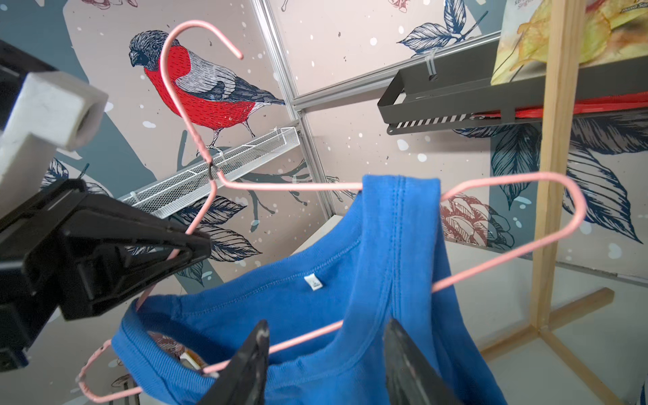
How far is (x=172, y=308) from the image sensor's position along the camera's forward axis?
0.648 feet

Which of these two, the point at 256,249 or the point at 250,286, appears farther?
the point at 256,249

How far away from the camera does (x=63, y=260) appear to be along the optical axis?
131mm

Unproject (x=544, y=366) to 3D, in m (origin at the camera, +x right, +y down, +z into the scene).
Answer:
(0.333, 0.235, 0.344)

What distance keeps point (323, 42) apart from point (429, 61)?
32.1cm

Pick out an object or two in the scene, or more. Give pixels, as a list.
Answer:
- pink hanger [291, 186]

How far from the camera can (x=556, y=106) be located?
0.783 feet

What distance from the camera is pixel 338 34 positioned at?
58.5cm

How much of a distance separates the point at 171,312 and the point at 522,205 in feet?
2.153

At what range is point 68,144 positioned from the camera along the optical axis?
0.117 meters

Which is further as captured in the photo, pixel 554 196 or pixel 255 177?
pixel 255 177

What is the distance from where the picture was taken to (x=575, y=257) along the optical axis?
1.538 feet

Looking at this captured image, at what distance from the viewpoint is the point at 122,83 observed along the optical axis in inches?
19.72

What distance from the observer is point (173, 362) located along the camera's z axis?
0.169 metres

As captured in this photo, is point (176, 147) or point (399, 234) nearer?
point (399, 234)

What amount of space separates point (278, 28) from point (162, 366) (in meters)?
0.797

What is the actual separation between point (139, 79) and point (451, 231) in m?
0.857

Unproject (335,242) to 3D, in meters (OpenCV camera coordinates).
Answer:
(0.009, 0.032, 0.186)
